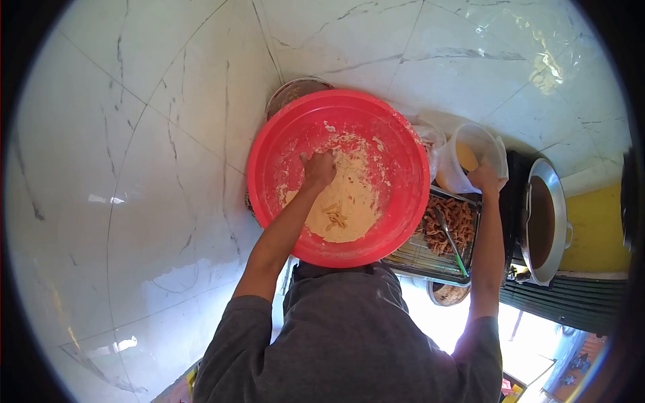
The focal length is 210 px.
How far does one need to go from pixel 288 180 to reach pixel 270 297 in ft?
1.289

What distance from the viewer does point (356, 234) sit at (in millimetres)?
566

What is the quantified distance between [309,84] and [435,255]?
0.649 m

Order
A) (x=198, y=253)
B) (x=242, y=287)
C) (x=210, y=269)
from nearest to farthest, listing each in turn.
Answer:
1. (x=242, y=287)
2. (x=198, y=253)
3. (x=210, y=269)

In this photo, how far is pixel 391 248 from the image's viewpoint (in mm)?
440

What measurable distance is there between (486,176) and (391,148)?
28.1 cm

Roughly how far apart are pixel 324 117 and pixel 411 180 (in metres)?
0.303

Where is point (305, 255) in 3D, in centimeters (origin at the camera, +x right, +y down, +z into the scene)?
(-3.6, 13.1, 46.0)

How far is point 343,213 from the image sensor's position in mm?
596

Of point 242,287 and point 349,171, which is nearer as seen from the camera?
point 242,287

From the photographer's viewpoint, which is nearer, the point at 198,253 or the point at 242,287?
the point at 242,287

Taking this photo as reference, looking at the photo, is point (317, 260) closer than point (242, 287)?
No

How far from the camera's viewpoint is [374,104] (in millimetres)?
483

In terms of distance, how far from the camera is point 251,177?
0.468 metres

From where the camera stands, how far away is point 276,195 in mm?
560

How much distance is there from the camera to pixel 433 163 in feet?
1.745

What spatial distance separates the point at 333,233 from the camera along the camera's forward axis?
57.3 cm

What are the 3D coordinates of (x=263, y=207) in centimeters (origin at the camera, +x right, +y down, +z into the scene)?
(-13.7, 2.2, 47.8)

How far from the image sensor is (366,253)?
456 mm

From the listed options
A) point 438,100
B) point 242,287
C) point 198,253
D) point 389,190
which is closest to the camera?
point 242,287

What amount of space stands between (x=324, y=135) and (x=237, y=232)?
0.385m

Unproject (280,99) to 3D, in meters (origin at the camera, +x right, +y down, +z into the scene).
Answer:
(-0.114, -0.277, 0.522)

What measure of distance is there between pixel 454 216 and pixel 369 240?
0.288 meters
